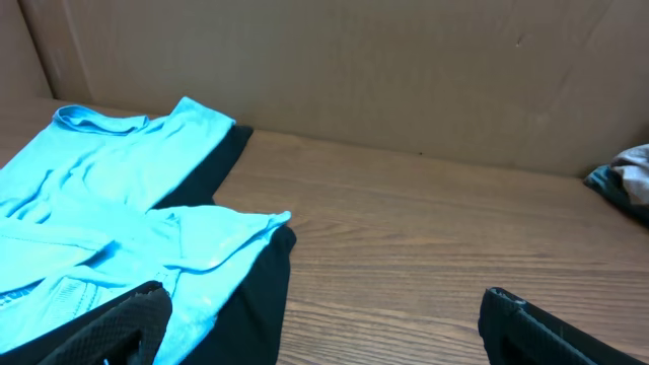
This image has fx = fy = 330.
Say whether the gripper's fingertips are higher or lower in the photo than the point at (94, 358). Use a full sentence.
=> The gripper's fingertips are higher in the photo.
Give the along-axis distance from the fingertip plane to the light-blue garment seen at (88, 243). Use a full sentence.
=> The along-axis distance from the fingertips to the light-blue garment works out to 15.9 centimeters.
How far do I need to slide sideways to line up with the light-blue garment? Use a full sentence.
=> Compared with the fingertips, the light-blue garment sits off to the side by 20.4 centimeters left.
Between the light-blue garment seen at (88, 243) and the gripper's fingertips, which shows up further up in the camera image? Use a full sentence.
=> The light-blue garment seen at (88, 243) is further up in the camera image.
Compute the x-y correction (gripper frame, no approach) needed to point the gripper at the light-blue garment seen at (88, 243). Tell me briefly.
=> You'd move 20.4 centimeters left and 9.9 centimeters down.
